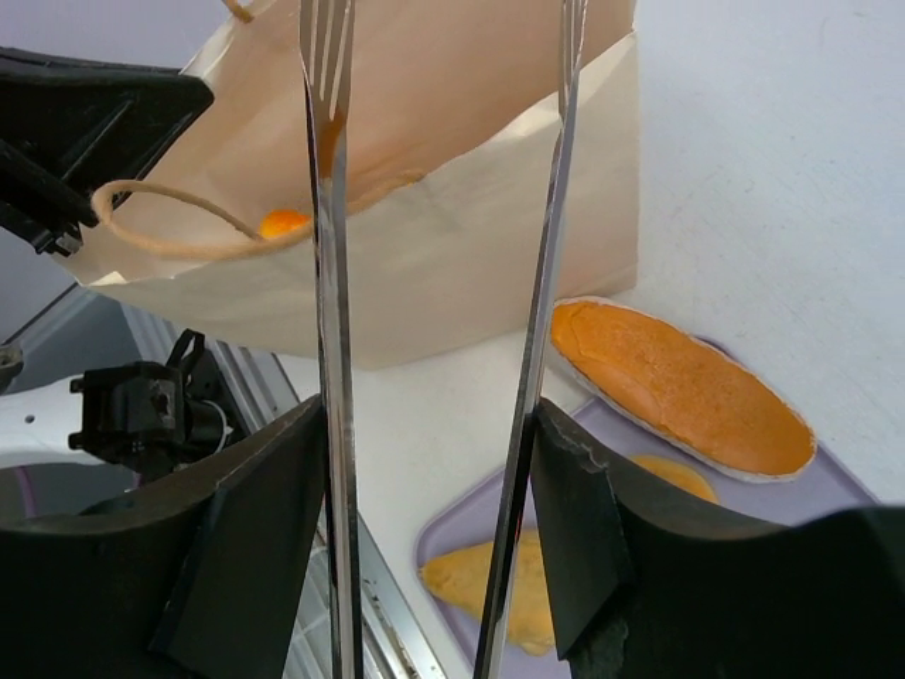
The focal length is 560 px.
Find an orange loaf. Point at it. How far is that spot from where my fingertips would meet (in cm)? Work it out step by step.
Where the fingertips would meet: at (429, 409), depth ≈ 14.9 cm
Orange loaf: at (676, 385), depth ≈ 39.4 cm
Ahead = object depth - fingertip depth = 39.4 - 14.9 = 24.5 cm
Right of the fingertips ≈ 16.6 cm
Down from the fingertips ≈ 1.0 cm
Distance = √(ahead² + right² + down²) = √(24.5² + 16.6² + 1.0²) = 29.6 cm
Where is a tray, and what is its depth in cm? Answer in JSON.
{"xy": [825, 488], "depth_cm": 38.9}
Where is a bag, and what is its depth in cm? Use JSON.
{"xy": [454, 119], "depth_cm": 37.6}
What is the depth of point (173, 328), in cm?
63.6
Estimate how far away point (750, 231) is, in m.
0.458
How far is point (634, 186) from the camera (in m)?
0.286
